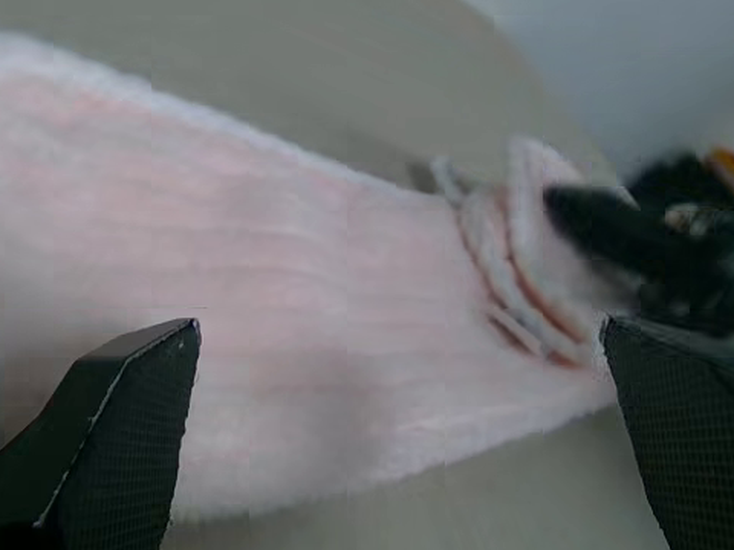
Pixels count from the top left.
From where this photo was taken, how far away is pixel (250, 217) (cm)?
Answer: approx. 17.6 cm
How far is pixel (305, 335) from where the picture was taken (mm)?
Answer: approx. 165 mm
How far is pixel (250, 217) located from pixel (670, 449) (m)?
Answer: approx. 0.127 m
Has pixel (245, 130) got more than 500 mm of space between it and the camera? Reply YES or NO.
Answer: NO
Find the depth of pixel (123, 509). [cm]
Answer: approx. 6.9 cm
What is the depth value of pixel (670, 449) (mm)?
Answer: approx. 83 mm
